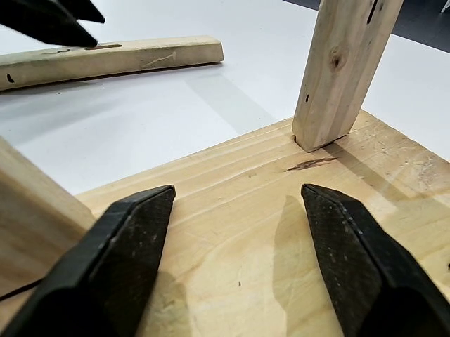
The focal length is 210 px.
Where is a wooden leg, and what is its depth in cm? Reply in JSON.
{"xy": [354, 28], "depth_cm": 9.5}
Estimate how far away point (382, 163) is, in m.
0.13
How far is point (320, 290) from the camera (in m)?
0.08
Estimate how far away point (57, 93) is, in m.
0.18
